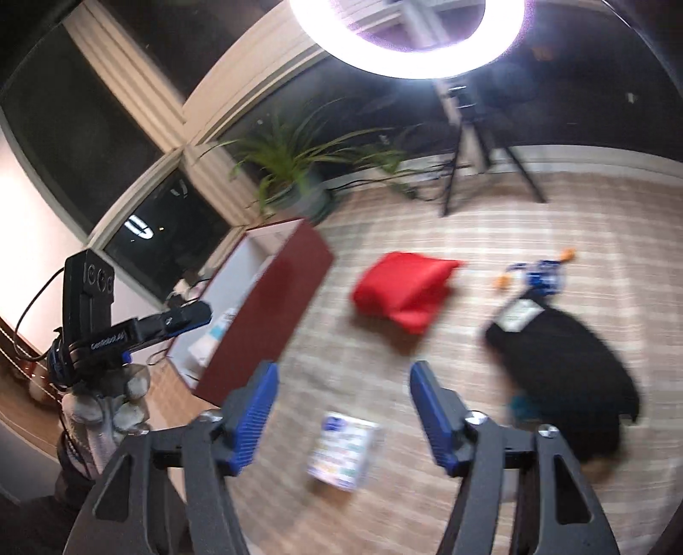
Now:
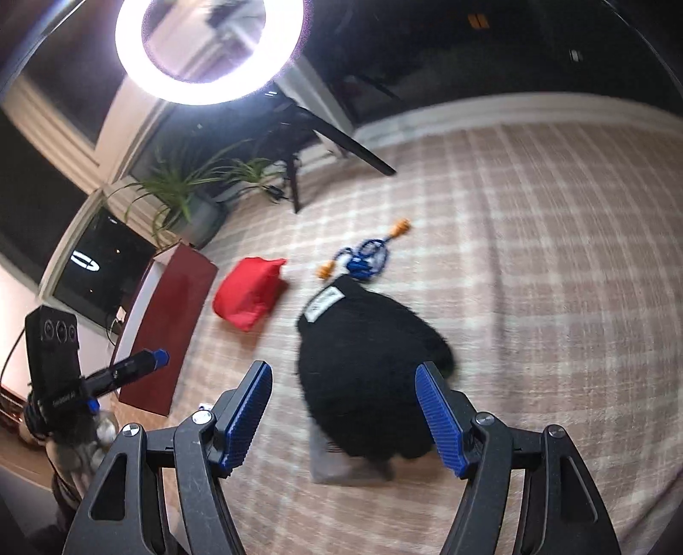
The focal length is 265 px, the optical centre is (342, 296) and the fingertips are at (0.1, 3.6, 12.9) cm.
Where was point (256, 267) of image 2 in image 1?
[421, 264]
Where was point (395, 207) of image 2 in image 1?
[556, 234]
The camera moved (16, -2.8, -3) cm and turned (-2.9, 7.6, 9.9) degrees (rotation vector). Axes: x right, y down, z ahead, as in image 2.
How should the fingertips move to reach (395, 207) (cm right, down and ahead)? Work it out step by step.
In image 1: (556, 234)
Lens distortion: too large to triangulate
Depth ≈ 31.1 cm
Right of the camera ≈ 6.5 cm
Down from the camera ≈ -11.1 cm
Offset = (right, down, depth) − fingertips = (6.5, -11.1, 31.1) − (0.1, 3.6, 12.9) = (6.4, -14.7, 18.2) cm
Would the fingertips close on that exact spot? no
